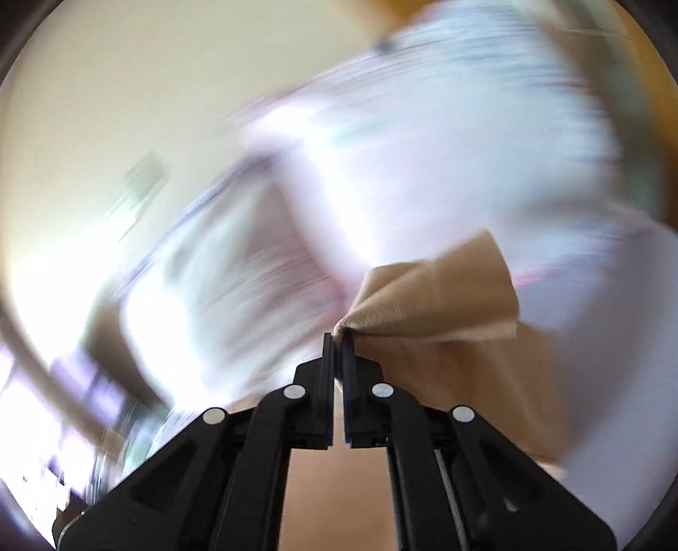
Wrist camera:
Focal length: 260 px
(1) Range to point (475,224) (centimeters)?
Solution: around 26.6 centimeters
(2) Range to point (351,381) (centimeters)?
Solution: around 7.9 centimeters
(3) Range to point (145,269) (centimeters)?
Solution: around 45.1 centimeters
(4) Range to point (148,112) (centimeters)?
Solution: around 35.4 centimeters
